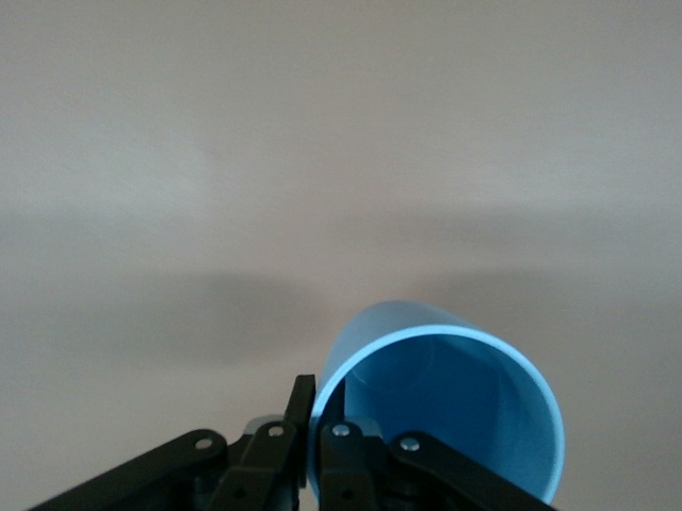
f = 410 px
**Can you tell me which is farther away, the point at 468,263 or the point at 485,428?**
point at 468,263

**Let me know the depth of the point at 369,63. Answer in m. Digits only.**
0.318

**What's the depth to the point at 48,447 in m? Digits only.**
0.346

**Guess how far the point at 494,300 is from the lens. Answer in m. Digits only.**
0.350

